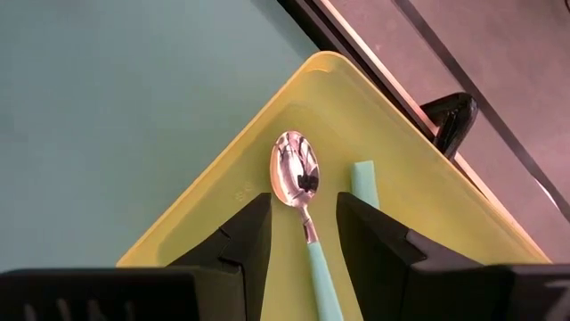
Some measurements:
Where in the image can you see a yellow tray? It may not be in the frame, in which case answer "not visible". (401, 179)
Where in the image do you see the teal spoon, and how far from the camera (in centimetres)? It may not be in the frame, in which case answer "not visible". (302, 191), 19.4 cm
